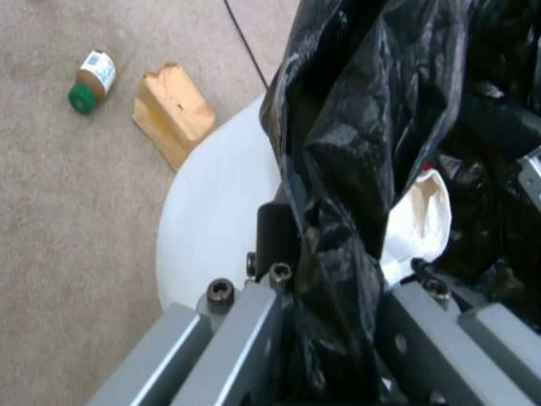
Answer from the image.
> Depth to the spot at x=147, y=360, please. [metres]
0.072
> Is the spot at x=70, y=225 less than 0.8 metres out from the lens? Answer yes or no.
Yes.
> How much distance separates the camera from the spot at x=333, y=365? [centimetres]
8.6
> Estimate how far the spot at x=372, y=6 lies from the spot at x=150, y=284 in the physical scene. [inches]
19.4
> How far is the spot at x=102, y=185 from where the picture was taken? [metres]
0.529
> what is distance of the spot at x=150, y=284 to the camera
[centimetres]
51.1
